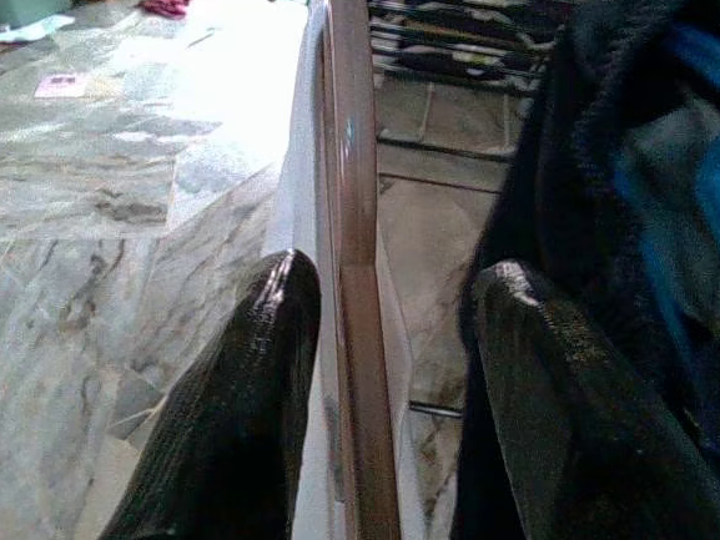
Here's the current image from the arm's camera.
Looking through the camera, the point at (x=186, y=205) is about 115.0cm away.
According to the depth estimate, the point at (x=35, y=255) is 101.6cm from the camera.
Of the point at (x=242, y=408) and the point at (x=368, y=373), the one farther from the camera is the point at (x=368, y=373).
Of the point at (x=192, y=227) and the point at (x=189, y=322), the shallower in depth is the point at (x=189, y=322).
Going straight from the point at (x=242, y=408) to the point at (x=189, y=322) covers 93.6cm.
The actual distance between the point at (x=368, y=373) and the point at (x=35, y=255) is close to 112.8cm.
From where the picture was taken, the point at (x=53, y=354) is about 87.3cm away.
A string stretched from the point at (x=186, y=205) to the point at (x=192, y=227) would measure 7.9cm.
